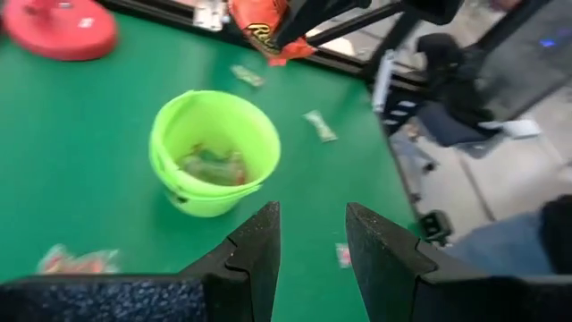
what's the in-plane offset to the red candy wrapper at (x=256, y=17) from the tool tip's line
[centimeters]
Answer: 3.1 centimeters to the left / 8.1 centimeters up
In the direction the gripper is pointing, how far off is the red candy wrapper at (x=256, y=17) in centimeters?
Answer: 11.2 centimeters
